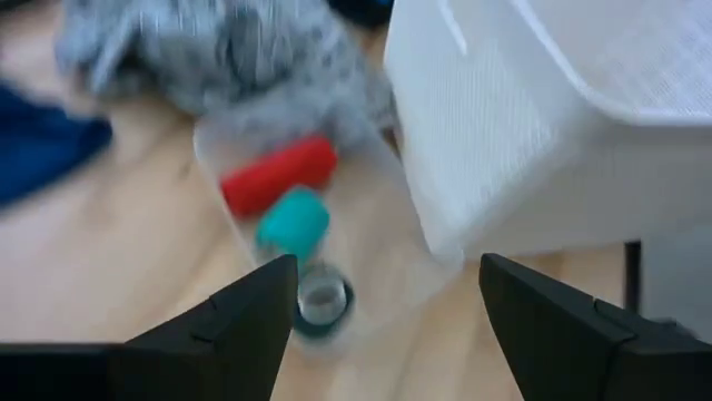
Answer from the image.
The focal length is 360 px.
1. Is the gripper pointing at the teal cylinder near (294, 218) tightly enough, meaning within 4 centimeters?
No
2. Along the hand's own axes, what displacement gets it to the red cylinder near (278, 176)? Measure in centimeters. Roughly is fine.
The hand-frame displacement from the fingertips to the red cylinder near (278, 176) is 8 centimeters left, 3 centimeters down and 21 centimeters forward.
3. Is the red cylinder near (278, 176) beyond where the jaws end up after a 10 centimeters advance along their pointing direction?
Yes
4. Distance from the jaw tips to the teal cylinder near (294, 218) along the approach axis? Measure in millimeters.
That'd be 170 millimeters.
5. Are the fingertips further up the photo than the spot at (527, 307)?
Yes.
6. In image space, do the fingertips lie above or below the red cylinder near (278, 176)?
In the picture, the fingertips are below the red cylinder near (278, 176).
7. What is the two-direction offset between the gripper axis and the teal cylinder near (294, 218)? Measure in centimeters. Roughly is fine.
Move the gripper 6 centimeters left and 5 centimeters down.
